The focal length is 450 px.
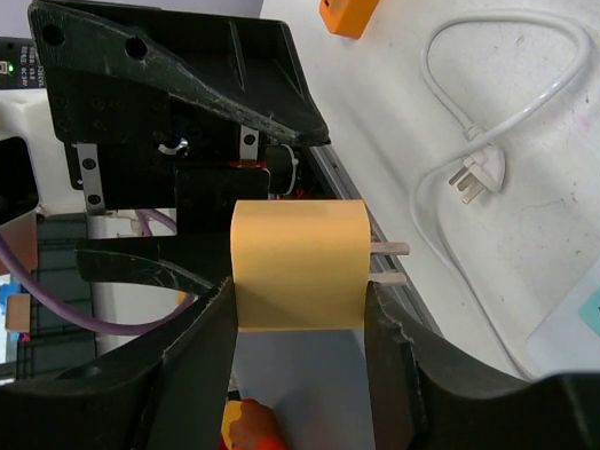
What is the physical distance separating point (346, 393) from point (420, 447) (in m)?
0.469

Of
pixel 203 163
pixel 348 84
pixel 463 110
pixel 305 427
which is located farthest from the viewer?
pixel 305 427

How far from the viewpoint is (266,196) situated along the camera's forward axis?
25.4 centimetres

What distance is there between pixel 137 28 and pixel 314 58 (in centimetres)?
39.1

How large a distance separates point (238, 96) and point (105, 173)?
108 mm

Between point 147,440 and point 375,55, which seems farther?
point 375,55

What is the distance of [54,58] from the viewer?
0.183m

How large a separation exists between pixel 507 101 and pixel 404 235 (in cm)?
14.8

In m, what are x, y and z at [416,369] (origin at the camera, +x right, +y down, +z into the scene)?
(0.020, 0.025, 0.075)

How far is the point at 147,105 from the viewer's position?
0.212m

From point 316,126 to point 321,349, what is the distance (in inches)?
17.45

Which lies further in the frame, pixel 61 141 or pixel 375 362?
pixel 61 141

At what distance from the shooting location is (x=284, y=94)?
0.173m

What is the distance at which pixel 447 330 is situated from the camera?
1.186ft

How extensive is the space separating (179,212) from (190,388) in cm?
16.6

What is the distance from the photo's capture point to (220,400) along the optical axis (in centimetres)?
11.6

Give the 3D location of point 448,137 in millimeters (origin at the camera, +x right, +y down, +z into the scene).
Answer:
(119, -70, 355)

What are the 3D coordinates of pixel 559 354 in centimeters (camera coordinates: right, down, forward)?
(14.6, 7.3, 24.1)

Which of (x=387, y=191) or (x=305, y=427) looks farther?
(x=305, y=427)

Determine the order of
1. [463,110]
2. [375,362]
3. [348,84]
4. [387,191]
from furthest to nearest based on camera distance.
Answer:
[348,84]
[387,191]
[463,110]
[375,362]

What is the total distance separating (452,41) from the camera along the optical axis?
0.347 m

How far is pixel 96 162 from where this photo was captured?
227 mm

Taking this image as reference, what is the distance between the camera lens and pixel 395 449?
85mm
